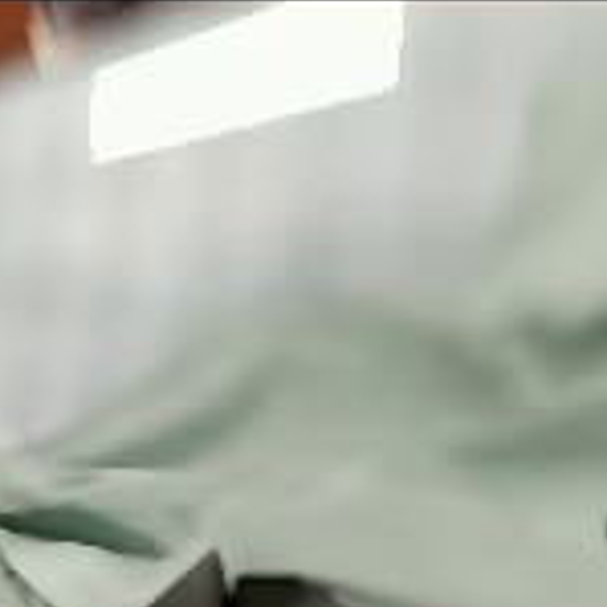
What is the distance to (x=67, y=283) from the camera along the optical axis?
62.6 centimetres

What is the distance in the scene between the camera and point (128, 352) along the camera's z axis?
57.8 centimetres

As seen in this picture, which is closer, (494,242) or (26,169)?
(494,242)

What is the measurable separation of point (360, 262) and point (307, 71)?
0.121 m

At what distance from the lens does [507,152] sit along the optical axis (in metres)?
0.472

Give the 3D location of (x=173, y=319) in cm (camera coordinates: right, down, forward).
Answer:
(-7.9, 1.0, 56.4)

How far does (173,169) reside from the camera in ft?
1.949

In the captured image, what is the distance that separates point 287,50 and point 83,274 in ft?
0.641

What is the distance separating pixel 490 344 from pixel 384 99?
14.5 centimetres

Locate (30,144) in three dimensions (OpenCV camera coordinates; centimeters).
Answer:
(-20.0, -11.7, 68.5)

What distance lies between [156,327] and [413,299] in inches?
6.66

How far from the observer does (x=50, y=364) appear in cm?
61.3

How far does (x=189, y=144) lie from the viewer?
591 millimetres

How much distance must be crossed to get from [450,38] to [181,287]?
20.5 centimetres

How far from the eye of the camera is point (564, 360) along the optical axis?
44.2 cm

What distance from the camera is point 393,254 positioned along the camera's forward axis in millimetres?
494

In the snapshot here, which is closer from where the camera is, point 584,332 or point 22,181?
point 584,332

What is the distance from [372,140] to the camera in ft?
1.682

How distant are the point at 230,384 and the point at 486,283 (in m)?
0.154

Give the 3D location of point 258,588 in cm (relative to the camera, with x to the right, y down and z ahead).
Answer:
(-0.8, 5.2, 16.7)
